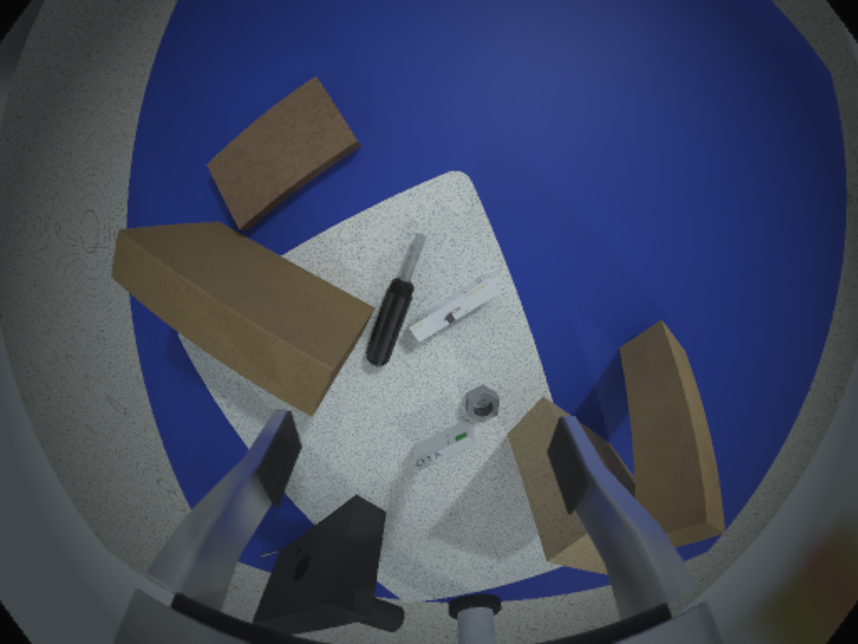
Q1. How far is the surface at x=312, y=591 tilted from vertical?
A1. 0°

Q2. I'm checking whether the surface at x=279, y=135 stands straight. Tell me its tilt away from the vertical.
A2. 90°

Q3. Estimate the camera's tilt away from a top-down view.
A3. 17°

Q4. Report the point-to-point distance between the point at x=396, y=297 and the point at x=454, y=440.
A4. 126mm

